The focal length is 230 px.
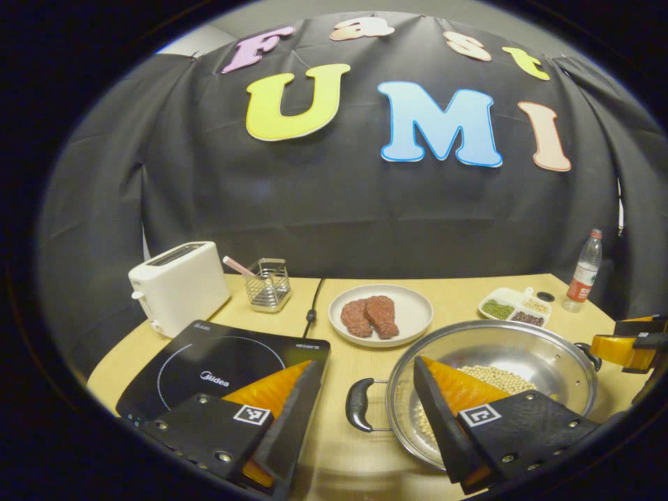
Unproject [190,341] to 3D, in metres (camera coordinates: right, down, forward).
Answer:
(-0.262, 0.175, 0.303)

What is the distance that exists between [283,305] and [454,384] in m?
0.47

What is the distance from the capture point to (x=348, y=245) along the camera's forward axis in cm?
66.1

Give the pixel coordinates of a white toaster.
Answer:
(176, 284)

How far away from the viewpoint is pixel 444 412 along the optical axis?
2.69 inches

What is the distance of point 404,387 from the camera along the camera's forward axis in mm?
211

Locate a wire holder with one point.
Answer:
(268, 281)

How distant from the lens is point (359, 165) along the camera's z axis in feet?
1.89

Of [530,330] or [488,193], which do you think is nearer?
[530,330]

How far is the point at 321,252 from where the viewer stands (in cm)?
67.9

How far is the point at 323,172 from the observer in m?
0.60

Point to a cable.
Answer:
(312, 312)

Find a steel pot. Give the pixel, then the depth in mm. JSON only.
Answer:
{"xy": [534, 358], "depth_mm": 197}

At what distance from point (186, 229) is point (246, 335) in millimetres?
611

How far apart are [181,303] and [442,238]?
27.92 inches

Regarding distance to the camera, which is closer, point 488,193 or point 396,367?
point 396,367

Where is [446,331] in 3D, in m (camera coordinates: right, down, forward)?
(0.153, 0.130, 0.263)

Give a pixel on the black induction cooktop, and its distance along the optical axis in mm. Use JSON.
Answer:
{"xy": [216, 362], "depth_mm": 262}

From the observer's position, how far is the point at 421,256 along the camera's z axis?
25.37 inches

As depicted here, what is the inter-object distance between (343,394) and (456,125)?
77.6 cm

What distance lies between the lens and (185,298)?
1.257 ft

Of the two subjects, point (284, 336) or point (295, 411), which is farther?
point (284, 336)
